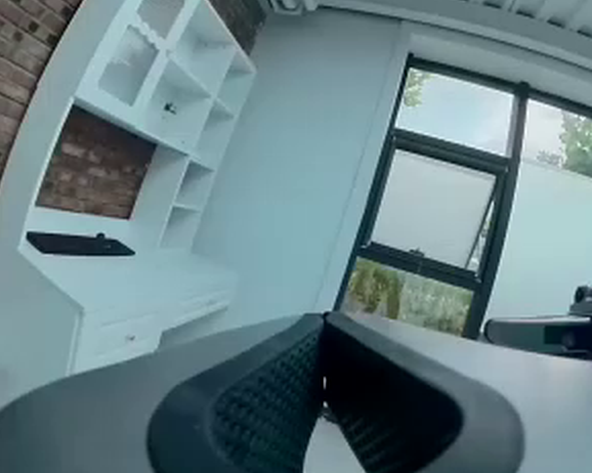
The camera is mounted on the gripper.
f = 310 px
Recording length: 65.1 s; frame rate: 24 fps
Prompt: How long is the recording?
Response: The recording is 65.1 s long.

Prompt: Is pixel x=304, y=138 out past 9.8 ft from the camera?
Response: no

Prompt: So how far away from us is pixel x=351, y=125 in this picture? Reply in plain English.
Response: The distance from the camera to pixel x=351, y=125 comes out to 6.2 ft.

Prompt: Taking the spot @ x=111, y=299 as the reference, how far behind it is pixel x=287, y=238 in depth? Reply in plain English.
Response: Along the optical axis, pixel x=287, y=238 is offset behind the spot @ x=111, y=299 by 3.7 ft.

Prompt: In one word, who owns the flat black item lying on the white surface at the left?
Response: Unknown

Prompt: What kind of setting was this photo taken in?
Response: It is an indoor room with a brick wall, white built-in furniture and large windows.

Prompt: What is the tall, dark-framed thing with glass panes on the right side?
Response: A window

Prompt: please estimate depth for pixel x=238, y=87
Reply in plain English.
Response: Seen from the camera, pixel x=238, y=87 lies at a depth of 5.7 ft.

